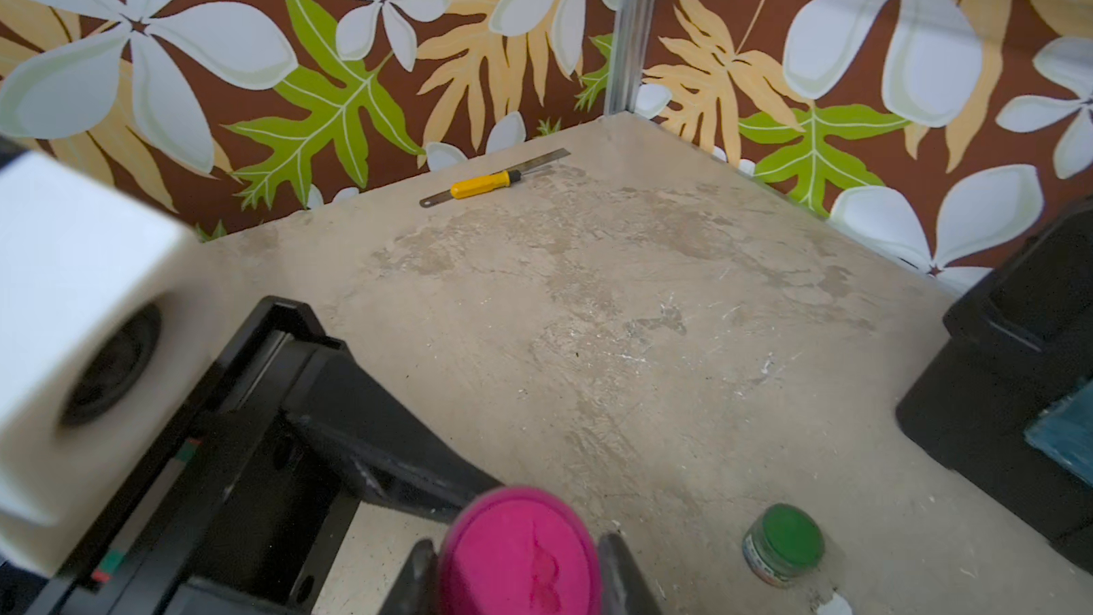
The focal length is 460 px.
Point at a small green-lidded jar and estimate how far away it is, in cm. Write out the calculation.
Location: (782, 540)
Opposite edges: (754, 571), (811, 519)
Size in the image = √((811 - 754)² + (571 - 519)²) = 77 px
Physical size ≈ 4.3 cm
Depth = focal length · physical size / size in the image = 460 · 4.3 / 77 = 25.7 cm
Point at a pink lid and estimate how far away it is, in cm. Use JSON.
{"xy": [519, 560], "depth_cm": 8.9}
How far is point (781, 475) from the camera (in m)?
0.32
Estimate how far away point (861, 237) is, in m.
0.53
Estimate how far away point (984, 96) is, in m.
0.40
